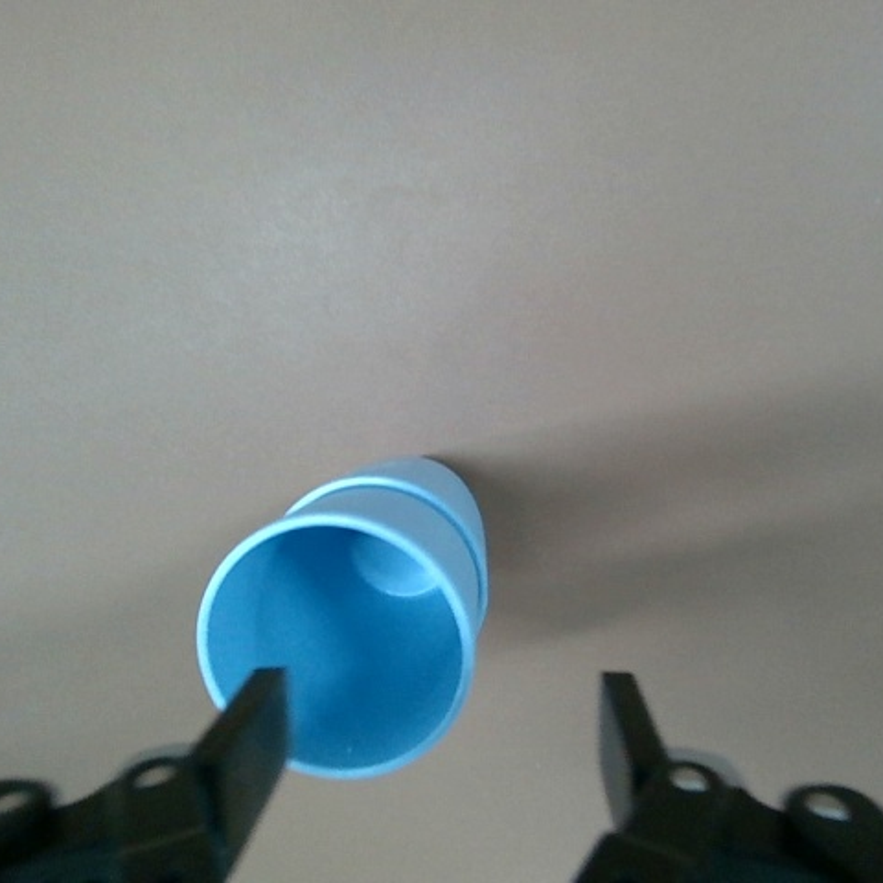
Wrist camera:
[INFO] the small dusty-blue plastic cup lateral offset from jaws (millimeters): left 48
